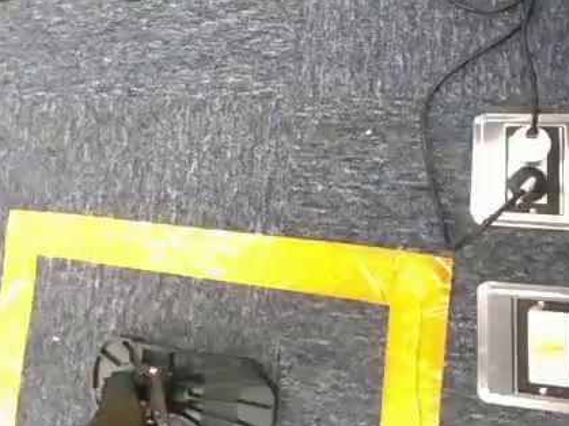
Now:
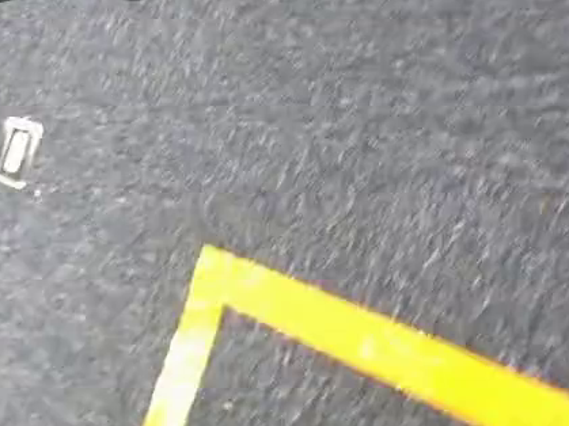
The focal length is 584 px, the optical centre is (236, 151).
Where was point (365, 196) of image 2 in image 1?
[136, 132]
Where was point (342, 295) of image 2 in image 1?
[131, 217]
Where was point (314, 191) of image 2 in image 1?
[95, 139]
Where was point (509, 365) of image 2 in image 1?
[257, 231]
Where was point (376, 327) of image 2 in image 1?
[159, 234]
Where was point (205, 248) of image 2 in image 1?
[12, 213]
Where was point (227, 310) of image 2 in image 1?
[40, 258]
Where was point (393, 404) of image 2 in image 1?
[183, 289]
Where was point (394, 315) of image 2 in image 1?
[172, 221]
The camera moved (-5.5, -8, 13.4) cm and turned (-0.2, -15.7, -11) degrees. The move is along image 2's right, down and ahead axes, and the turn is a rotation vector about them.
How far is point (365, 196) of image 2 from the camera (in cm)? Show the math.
Match in image 1: (136, 132)
Lens distortion: small
Corrected for the turn = (136, 132) rotated by (0.2, 15.7, 11) degrees = (302, 127)
Disparity in y = 127 - 196 = -69 px
Pixels from centre = 127 - 151 = -24 px
Depth = (focal length * move down - pixels from centre * move ahead) / disparity = (584 * (-8) - (-24) * 13.4) / (-69) = (-4672 - (-321.6)) / (-69) = -4350.4 / (-69) = 63.0 cm
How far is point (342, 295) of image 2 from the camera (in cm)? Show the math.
Match in image 1: (131, 217)
Lens distortion: small
Corrected for the turn = (131, 217) rotated by (0.2, 15.7, 11) degrees = (281, 208)
Disparity in y = 208 - 295 = -87 px
Pixels from centre = 208 - 151 = 57 px
Depth = (focal length * move down - pixels from centre * move ahead) / disparity = (584 * (-8) - 57 * 13.4) / (-87) = (-4672 - 763.8) / (-87) = -5435.8 / (-87) = 62.5 cm
